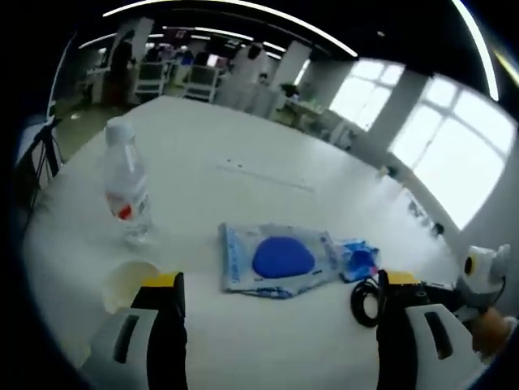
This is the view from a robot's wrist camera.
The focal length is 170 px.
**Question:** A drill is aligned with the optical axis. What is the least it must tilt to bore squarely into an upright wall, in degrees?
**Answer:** 37

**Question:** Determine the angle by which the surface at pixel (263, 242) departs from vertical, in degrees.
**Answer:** 85

